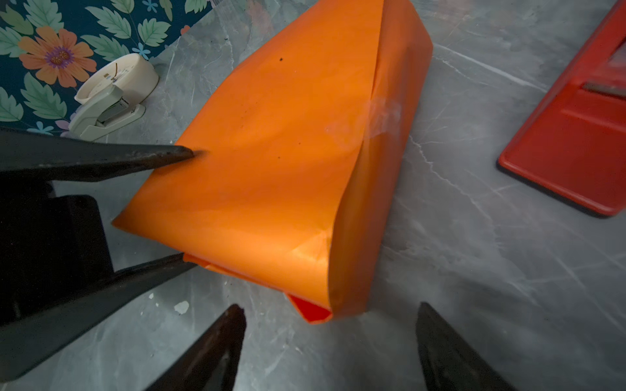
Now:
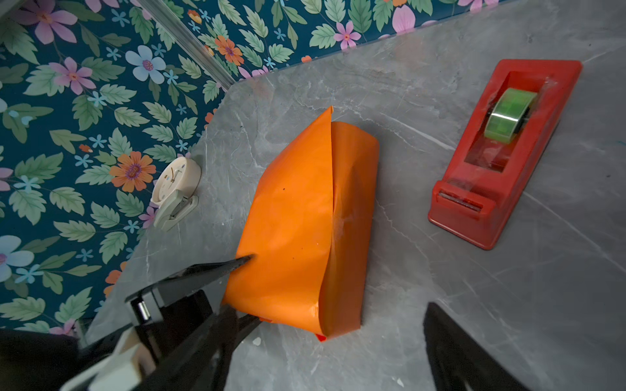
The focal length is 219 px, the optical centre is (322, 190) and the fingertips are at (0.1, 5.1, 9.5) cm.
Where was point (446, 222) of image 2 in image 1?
[537, 165]
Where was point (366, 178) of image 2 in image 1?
[412, 83]
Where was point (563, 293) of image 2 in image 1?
out of view
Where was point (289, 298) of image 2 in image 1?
[261, 219]
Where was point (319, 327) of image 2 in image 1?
[325, 283]
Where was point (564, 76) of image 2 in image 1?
out of view
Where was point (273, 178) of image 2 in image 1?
[265, 50]
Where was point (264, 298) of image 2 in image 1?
[207, 216]
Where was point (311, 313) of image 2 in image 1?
[307, 252]
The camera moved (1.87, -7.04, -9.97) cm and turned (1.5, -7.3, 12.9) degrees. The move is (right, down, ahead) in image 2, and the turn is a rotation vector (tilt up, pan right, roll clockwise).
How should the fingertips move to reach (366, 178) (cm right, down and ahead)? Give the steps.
Match in image 1: (412, 83)
Lens distortion: small
Corrected for the turn = (412, 83) rotated by (-1.5, 7.3, -12.9) degrees = (417, 63)
Parallax in y = 63 - 178 = -115 px
Pixels from centre = 63 - 190 = -127 px
Depth = (focal length × move down - pixels from centre × move ahead) / parallax = (219 × (-7.04) - (-127) × (-9.97)) / (-115) = (-1541.76 - 1266.19) / (-115) = -2807.95 / (-115) = 24.4 cm
Right of the camera = (x - centre x) × depth / focal length = (366 - 322) × 24.4 / 219 = 4.9 cm
Down from the camera = (y - centre y) × depth / focal length = (178 - 190) × 24.4 / 219 = -1.3 cm
Offset = (right, down, depth) - fingertips = (4.9, -1.3, 24.4) - (0.1, 5.1, 9.5) = (4.8, -6.4, 14.9) cm
Would the fingertips close on that exact spot? no
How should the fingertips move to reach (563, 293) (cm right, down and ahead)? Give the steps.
Match in image 1: out of view, so can't triangulate
Estimated depth ≈ 16.9 cm
Right of the camera ≈ 18.6 cm
Down from the camera ≈ 7.5 cm
Offset = (right, down, depth) - fingertips = (18.6, 7.5, 16.9) - (0.1, 5.1, 9.5) = (18.5, 2.4, 7.4) cm
Would the fingertips close on that exact spot? no
